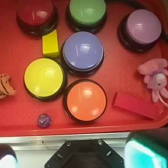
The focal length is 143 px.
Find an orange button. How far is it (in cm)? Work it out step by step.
Location: (85, 100)
Endpoints: (69, 85), (100, 116)
Size in the image = √((100 - 69)² + (116 - 85)²) = 44 px
Physical size ≈ 7.9 cm
Distance = focal length · physical size / size in the image = 143 · 7.9 / 44 = 25.7 cm
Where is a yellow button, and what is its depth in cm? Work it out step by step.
Location: (44, 77)
Endpoints: (23, 79), (67, 79)
Size in the image = 67 - 23 = 44 px
Physical size ≈ 7.8 cm
Distance = focal length · physical size / size in the image = 143 · 7.8 / 44 = 25.3 cm
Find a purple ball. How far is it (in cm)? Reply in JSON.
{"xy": [44, 120], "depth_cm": 26.9}
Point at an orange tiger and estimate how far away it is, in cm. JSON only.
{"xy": [0, 86], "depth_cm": 24.6}
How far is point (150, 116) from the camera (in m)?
0.27
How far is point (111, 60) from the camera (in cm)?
28.4
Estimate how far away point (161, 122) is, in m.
0.27
